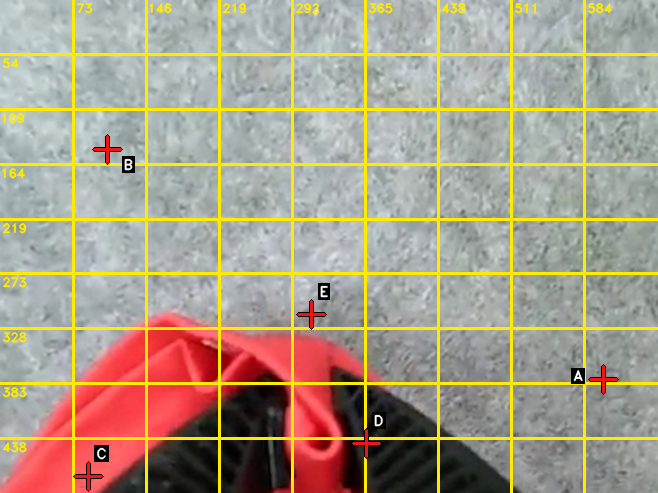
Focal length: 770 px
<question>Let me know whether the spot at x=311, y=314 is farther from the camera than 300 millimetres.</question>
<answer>no</answer>
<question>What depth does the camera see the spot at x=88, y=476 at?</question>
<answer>Maybe 141 millimetres.</answer>
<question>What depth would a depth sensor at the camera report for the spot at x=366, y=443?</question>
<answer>Maybe 111 millimetres.</answer>
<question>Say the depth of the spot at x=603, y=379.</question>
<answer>It's about 183 millimetres away.</answer>
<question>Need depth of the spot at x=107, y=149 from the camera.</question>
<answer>Looks like 164 millimetres.</answer>
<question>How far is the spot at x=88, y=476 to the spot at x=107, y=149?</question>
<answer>I'd say 67 millimetres.</answer>
